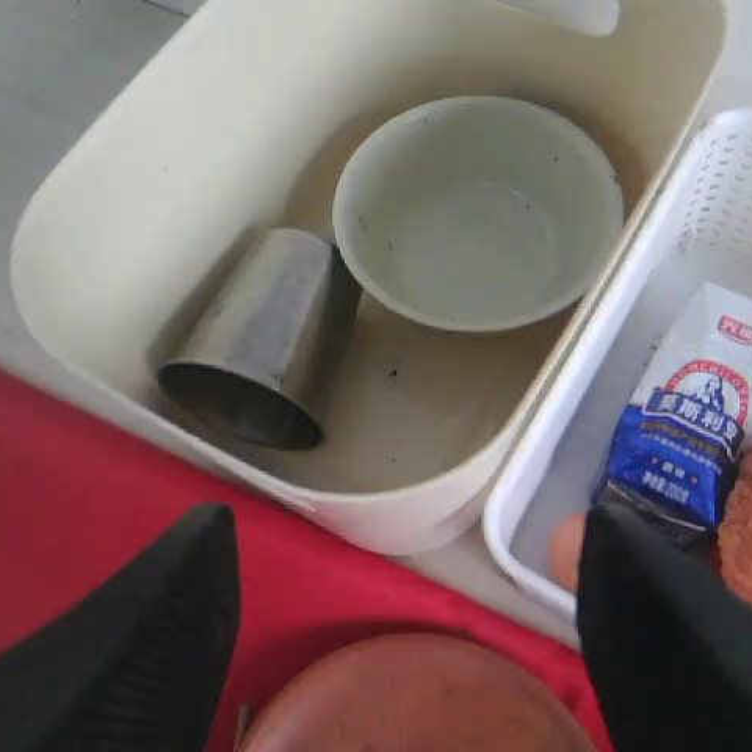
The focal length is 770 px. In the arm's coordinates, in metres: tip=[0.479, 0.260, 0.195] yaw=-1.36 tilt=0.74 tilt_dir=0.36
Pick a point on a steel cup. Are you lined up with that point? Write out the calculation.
Steel cup: pixel (260, 336)
Going straight down, the gripper lands at: (464, 616)
Offset right in the image ~ -0.080 m
Offset up in the image ~ 0.106 m
Image right, in the arm's axes = (cos(yaw), sin(yaw)) = (cos(-1.36), sin(-1.36)) = (0.209, -0.978)
Image up, in the arm's axes = (-sin(yaw), cos(yaw)) = (0.978, 0.209)
Move = offset right * image right + offset up * image up = -0.080 * (0.209, -0.978) + 0.106 * (0.978, 0.209) = (0.087, 0.100) m
New position = tip + move = (0.479, 0.260) + (0.087, 0.100) = (0.566, 0.360) m
Length of the move = sqrt(0.087**2 + 0.100**2) = 0.133 m
Lined up (within 0.02 m)? 0.133 >= 0.02, so no
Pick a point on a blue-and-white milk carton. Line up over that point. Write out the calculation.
Blue-and-white milk carton: pixel (697, 408)
Going straight down, the gripper lands at: (464, 616)
Offset right in the image ~ 0.094 m
Offset up in the image ~ 0.076 m
Image right, in the arm's axes = (cos(yaw), sin(yaw)) = (cos(-1.36), sin(-1.36)) = (0.209, -0.978)
Image up, in the arm's axes = (-sin(yaw), cos(yaw)) = (0.978, 0.209)
Move = offset right * image right + offset up * image up = 0.094 * (0.209, -0.978) + 0.076 * (0.978, 0.209) = (0.094, -0.076) m
New position = tip + move = (0.479, 0.260) + (0.094, -0.076) = (0.573, 0.184) m
Length of the move = sqrt(0.094**2 + (-0.076)**2) = 0.121 m
Already lined up (within 0.02 m)? 0.121 >= 0.02, so no
